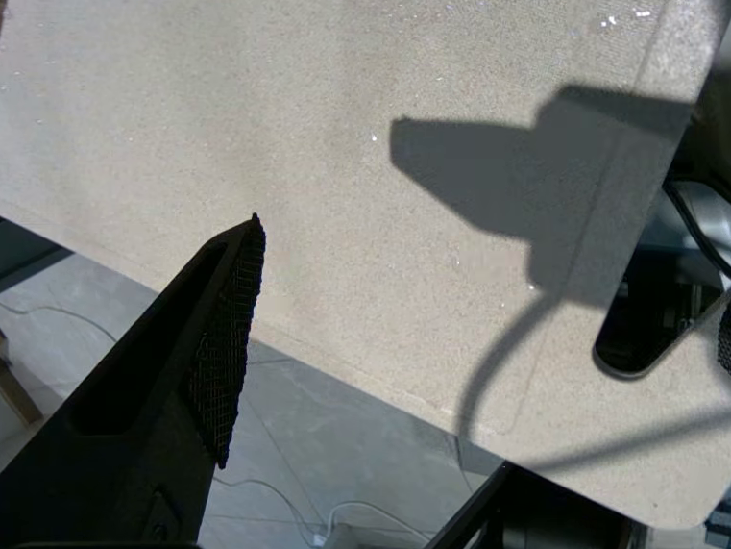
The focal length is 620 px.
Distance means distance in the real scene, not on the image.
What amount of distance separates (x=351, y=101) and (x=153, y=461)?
3.84 inches

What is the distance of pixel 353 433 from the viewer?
1674 mm

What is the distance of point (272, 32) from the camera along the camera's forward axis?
15.2cm

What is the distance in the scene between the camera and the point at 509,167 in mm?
138

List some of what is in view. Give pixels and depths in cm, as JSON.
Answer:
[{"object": "cutting board", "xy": [367, 154], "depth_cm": 15.5}]

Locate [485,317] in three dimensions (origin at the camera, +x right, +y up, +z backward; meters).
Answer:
(0.034, -0.012, -0.171)

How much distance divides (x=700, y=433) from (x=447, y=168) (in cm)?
9.6

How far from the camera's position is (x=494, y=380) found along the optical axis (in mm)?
181

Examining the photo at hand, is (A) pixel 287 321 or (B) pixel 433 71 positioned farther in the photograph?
(A) pixel 287 321

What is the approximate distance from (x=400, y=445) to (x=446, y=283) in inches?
58.85

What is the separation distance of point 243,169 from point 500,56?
8.1cm

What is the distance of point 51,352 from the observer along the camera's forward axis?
7.392 feet

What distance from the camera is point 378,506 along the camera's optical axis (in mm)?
1767

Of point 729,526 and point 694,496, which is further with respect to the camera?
point 729,526

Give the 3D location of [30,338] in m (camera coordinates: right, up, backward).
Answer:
(-1.125, -0.217, -2.285)

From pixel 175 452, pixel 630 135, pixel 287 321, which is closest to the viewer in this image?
pixel 175 452

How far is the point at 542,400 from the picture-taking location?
0.576 ft

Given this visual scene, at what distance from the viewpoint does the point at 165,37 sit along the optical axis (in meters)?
0.17
